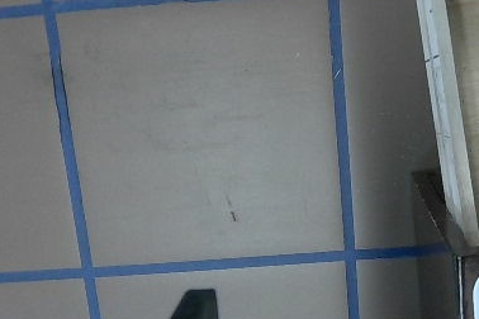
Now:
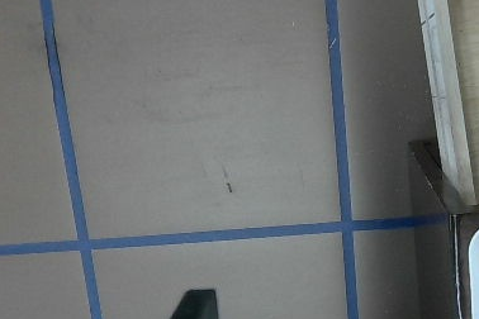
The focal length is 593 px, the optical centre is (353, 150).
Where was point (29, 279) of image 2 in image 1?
[33, 306]
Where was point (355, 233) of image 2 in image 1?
[358, 262]
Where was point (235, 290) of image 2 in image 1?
[237, 318]
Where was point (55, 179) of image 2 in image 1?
[59, 207]
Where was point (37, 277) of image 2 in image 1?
[40, 305]
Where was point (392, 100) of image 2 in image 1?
[395, 131]
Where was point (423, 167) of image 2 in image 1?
[427, 202]
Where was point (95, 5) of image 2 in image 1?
[102, 36]
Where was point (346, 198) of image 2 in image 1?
[349, 227]
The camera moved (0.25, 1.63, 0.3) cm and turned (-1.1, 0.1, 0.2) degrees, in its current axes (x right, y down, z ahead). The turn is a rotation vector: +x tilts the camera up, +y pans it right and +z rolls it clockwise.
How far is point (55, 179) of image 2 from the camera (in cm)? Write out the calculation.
In image 1: (59, 207)
Lens distortion: small
Without the rotation = (59, 207) rotated by (1.1, -0.1, -0.2) degrees = (58, 197)
Disparity in y = 197 - 179 = 18 px
Pixels from centre = 197 - 150 = 47 px
Depth = (focal length × move down - pixels from centre × move ahead) / disparity = (593 × 1.63 - 47 × 0.3) / 18 = (966.59 - 14.1) / 18 = 952.49 / 18 = 52.9 cm
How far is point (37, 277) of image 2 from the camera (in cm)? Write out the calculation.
In image 1: (40, 305)
Lens distortion: small
Without the rotation = (40, 305) rotated by (1.1, -0.1, -0.2) degrees = (41, 294)
Disparity in y = 294 - 277 = 17 px
Pixels from centre = 294 - 150 = 144 px
Depth = (focal length × move down - pixels from centre × move ahead) / disparity = (593 × 1.63 - 144 × 0.3) / 17 = (966.59 - 43.2) / 17 = 923.39 / 17 = 54.3 cm
